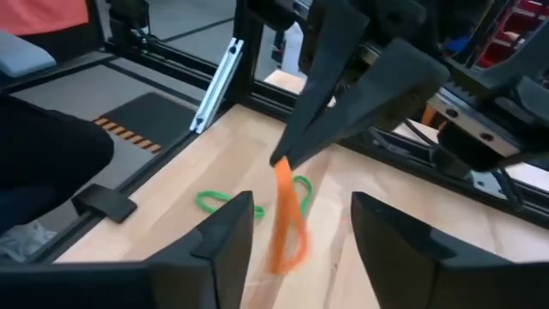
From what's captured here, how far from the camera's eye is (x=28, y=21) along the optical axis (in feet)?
5.11

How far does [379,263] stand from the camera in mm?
79

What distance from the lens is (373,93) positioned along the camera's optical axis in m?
0.13

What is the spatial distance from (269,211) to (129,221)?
14.7 cm

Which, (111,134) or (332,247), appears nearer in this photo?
(332,247)

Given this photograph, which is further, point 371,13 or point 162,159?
point 162,159

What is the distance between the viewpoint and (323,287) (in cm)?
26.7

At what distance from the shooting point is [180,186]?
1.055 feet

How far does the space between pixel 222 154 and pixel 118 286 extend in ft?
1.14

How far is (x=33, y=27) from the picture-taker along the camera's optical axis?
1.59m

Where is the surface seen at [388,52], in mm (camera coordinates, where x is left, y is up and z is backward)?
(-50, 46, -123)

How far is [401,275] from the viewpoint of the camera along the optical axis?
0.225 feet

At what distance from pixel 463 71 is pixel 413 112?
0.092ft

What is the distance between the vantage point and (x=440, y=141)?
0.17 m

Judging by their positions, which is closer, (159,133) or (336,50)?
(336,50)

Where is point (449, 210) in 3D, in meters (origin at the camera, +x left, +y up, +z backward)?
(-0.245, -0.078, -0.390)

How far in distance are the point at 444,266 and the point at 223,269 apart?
4.8 cm
